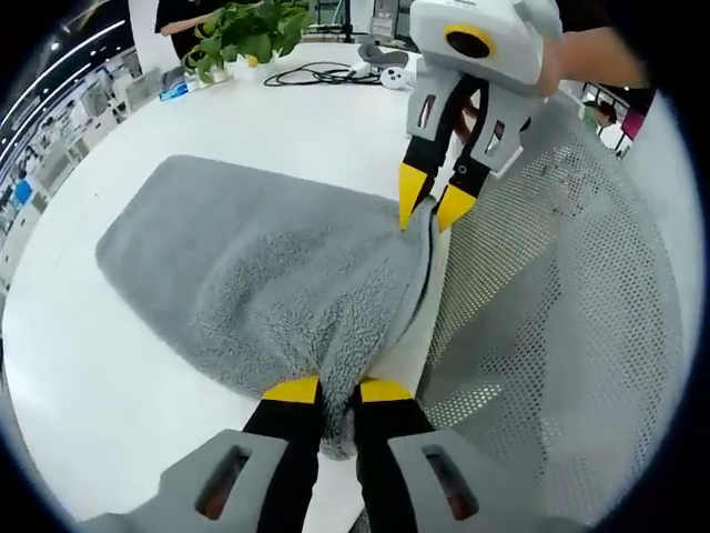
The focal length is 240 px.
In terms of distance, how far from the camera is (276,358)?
125mm

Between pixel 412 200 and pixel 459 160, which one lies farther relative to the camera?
pixel 412 200

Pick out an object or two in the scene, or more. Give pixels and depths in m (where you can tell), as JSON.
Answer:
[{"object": "grey fluffy towel", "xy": [255, 278], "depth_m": 0.151}, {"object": "white table", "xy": [100, 389]}, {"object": "potted plant", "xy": [246, 33]}]

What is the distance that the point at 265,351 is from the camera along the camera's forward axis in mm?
128

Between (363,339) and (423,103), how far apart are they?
15.9 cm

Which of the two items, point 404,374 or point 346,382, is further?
point 404,374

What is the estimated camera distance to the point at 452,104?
0.124 m

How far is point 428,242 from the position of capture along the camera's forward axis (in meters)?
0.137

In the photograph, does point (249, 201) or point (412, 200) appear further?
point (249, 201)

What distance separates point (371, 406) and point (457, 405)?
0.289ft

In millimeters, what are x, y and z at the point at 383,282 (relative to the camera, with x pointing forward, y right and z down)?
(128, 20, 7)

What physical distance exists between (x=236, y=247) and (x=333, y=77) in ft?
1.693

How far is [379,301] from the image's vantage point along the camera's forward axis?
0.120 m

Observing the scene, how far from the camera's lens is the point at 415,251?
13.8 centimetres

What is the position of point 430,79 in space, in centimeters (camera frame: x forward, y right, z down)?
(11.8, 6.0, -13.6)

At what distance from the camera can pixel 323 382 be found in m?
0.098

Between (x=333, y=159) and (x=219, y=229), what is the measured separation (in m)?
0.155

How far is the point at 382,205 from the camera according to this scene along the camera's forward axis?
0.187 m
